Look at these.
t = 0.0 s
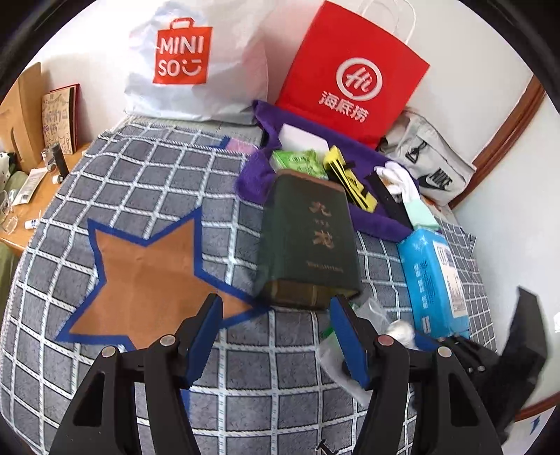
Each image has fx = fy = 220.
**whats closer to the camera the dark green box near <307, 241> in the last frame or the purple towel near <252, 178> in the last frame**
Comparing how far the dark green box near <307, 241> in the last frame and the purple towel near <252, 178> in the last frame are from the camera, the nearer is the dark green box.

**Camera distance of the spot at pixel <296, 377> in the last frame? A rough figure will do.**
The image puts the spot at pixel <296, 377> in the last frame at a depth of 0.16 meters.

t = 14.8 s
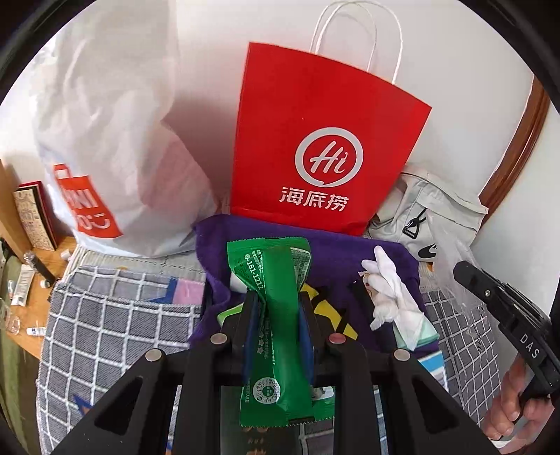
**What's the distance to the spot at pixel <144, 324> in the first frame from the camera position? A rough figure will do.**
The camera depth at the spot at pixel <144, 324> in the first frame is 0.14 meters.

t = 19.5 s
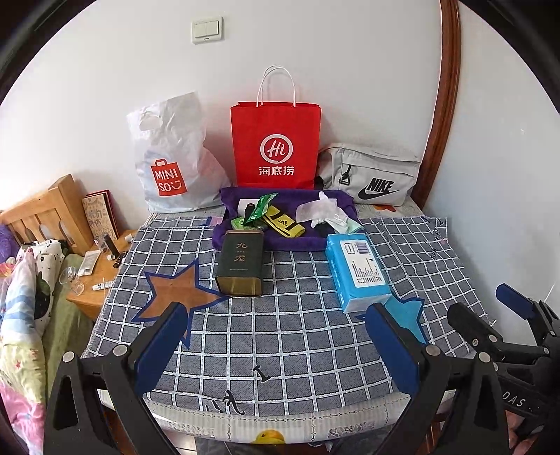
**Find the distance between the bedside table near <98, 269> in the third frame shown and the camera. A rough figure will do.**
The camera depth at the bedside table near <98, 269> in the third frame shown is 0.61 meters.

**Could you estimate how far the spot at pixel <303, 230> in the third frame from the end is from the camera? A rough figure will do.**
The distance from the camera to the spot at pixel <303, 230> in the third frame from the end is 0.17 meters.

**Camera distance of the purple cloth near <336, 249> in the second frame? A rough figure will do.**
Along the camera's viewing axis, the purple cloth near <336, 249> in the second frame is 0.34 meters out.

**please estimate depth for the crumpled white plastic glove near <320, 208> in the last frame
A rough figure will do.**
The crumpled white plastic glove near <320, 208> in the last frame appears at a camera distance of 0.53 meters.

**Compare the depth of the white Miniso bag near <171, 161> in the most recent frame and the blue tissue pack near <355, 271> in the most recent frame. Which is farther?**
Looking at the white Miniso bag near <171, 161> in the most recent frame and the blue tissue pack near <355, 271> in the most recent frame, the one further back is the white Miniso bag.

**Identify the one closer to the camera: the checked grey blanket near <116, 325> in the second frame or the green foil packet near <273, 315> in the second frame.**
When the checked grey blanket near <116, 325> in the second frame and the green foil packet near <273, 315> in the second frame are compared by distance to the camera, the closer is the green foil packet.

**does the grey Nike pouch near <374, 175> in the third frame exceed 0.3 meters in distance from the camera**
Yes.

